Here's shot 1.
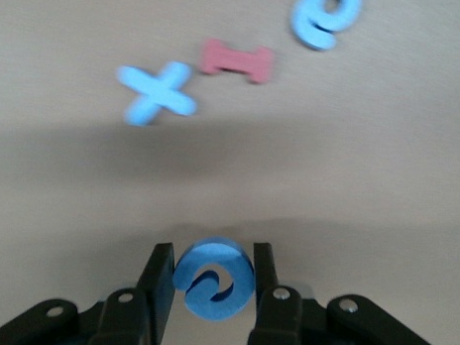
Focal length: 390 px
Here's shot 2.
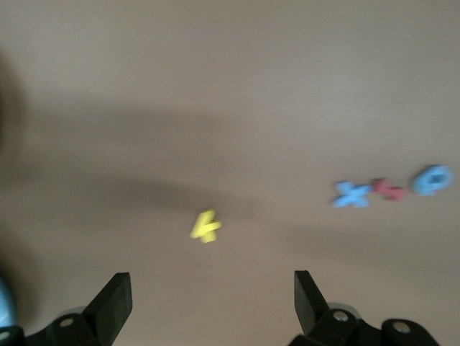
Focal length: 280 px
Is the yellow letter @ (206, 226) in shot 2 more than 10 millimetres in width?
yes
